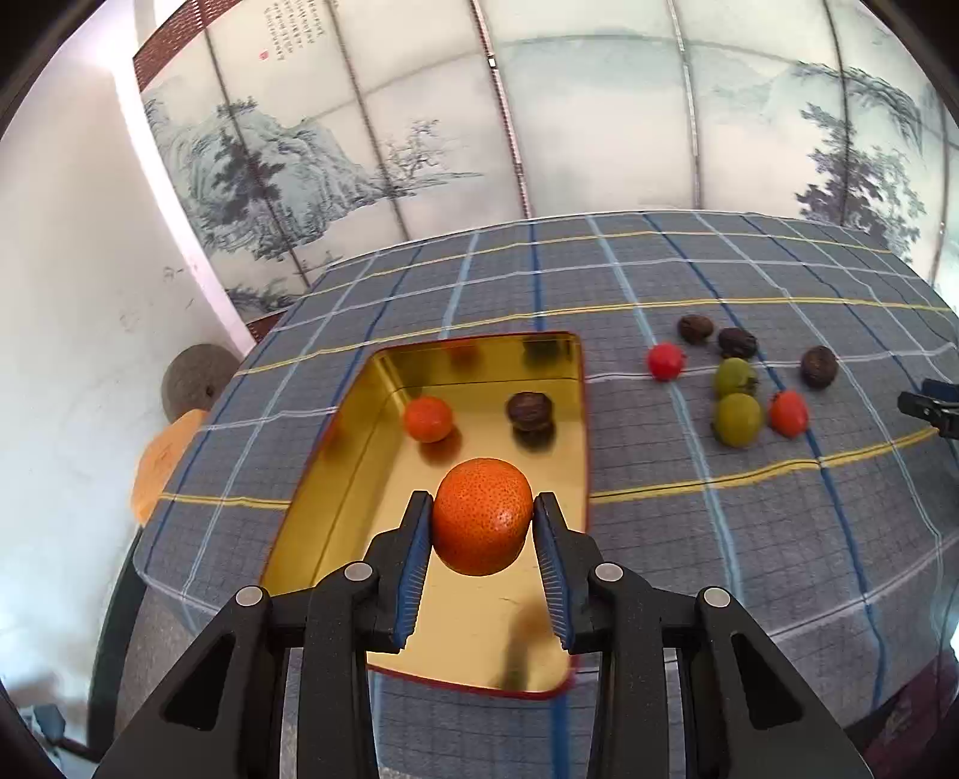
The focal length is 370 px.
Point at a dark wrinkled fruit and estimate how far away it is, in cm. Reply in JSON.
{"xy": [529, 411], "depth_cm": 25.6}
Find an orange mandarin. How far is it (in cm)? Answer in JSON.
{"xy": [483, 525], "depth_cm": 10.1}
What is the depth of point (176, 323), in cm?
121.8
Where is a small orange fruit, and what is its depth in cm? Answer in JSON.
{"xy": [427, 418], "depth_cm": 26.5}
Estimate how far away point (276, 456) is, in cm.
31.8
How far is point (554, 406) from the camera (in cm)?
28.3
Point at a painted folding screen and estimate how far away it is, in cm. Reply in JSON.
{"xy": [420, 132], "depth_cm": 86.0}
